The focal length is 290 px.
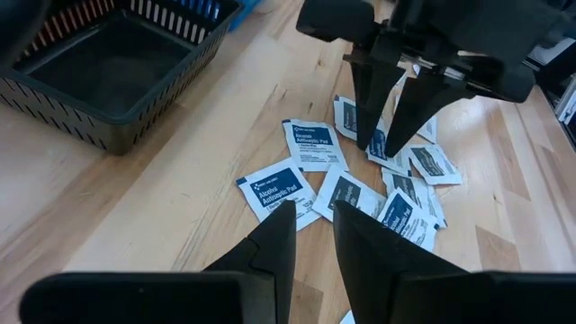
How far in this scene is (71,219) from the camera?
14.8cm

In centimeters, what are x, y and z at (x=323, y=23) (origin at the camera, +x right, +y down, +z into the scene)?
(2.2, -9.3, 19.3)

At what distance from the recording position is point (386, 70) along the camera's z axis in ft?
0.736

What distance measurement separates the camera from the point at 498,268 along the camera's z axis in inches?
9.45

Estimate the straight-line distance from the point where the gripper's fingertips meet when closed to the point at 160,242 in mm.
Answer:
96

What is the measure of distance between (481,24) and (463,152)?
0.197 metres

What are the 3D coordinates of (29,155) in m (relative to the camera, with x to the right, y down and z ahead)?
(-0.142, -0.005, 0.157)

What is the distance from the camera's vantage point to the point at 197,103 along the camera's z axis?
0.728 feet

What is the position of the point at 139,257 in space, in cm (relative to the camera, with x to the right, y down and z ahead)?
(-7.8, 4.8, 14.9)

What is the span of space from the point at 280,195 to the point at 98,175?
0.110 meters

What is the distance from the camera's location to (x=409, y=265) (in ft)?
0.199

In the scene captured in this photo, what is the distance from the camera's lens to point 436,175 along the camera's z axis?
278 mm

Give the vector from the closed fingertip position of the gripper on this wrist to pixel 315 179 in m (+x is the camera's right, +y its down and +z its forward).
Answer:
(0.009, -0.008, 0.112)

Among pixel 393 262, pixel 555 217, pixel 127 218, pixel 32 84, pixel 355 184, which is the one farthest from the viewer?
pixel 555 217

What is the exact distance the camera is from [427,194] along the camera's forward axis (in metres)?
0.257

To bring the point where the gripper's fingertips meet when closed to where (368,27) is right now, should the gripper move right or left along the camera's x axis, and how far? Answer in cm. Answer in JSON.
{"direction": "right", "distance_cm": 4.5}

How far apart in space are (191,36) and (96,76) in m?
0.084

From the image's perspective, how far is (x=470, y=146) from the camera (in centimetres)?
33.6

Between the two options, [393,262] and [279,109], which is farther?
[279,109]

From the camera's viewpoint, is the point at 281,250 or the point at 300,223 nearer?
the point at 281,250

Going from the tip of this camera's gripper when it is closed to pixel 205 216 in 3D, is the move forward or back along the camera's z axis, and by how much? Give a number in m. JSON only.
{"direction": "forward", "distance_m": 0.065}

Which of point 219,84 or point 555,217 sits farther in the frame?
point 555,217

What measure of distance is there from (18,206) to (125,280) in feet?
0.515

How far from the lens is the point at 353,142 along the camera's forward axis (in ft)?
0.860

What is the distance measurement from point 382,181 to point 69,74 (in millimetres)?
244

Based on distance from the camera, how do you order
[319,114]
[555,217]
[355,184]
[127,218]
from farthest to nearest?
1. [555,217]
2. [319,114]
3. [355,184]
4. [127,218]

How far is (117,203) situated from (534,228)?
0.369 m
